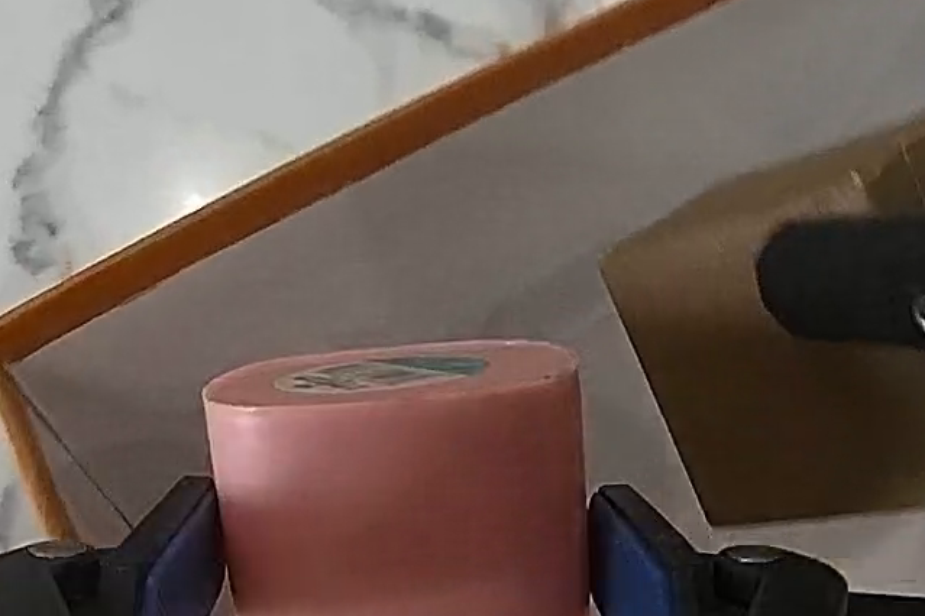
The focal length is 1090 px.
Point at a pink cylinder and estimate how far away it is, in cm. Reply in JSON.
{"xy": [395, 558], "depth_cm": 12.5}
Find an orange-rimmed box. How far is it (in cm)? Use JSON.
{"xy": [513, 93], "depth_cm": 21.4}
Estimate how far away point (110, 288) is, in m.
0.189
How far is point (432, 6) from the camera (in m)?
0.395
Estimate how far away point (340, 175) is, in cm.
20.4
